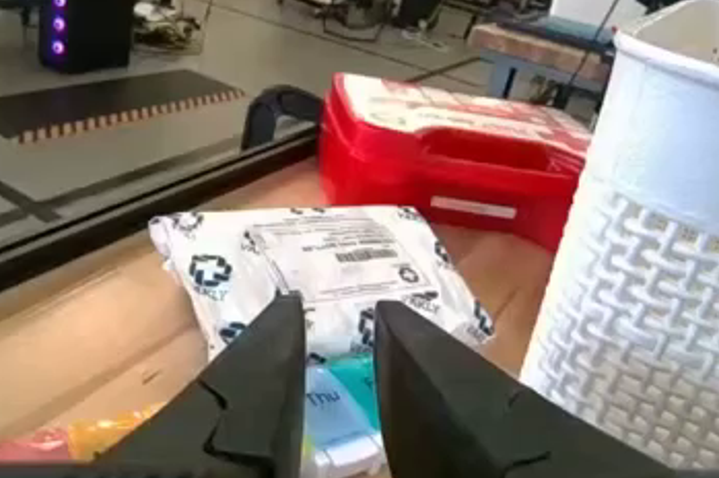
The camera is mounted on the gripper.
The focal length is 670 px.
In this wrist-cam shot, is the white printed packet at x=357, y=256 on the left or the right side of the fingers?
Right.

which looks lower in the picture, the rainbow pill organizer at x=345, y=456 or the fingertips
The rainbow pill organizer at x=345, y=456.

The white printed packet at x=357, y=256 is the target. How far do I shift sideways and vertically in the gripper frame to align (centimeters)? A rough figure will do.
3 cm right, 10 cm down.

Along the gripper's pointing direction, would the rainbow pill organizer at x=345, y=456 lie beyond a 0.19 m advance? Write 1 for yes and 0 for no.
0

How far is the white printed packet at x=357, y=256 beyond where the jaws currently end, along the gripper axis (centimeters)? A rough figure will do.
~27 cm.

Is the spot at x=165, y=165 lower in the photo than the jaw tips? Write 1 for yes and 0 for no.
0.

